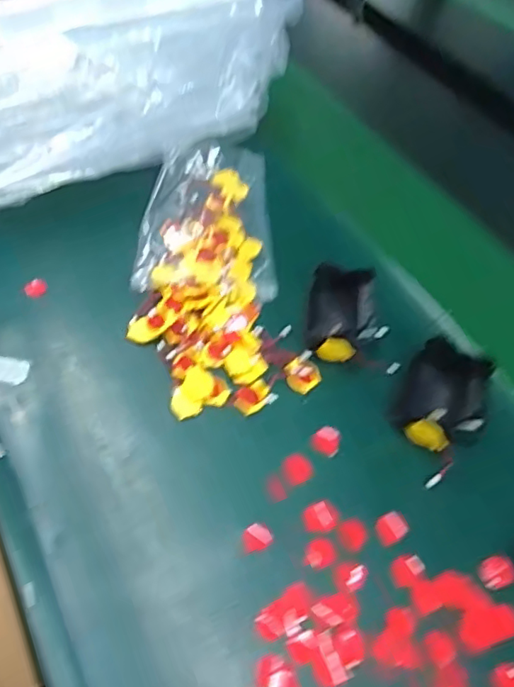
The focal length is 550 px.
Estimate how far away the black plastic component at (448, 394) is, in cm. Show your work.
Edges: (465, 352), (419, 447)
True size ≈ 7.5 cm
Size in pixels = √((465 - 419)² + (447 - 352)²) = 106 px
Depth = focal length × true size / size in pixels = 550 × 7.5 / 106 = 38.9 cm
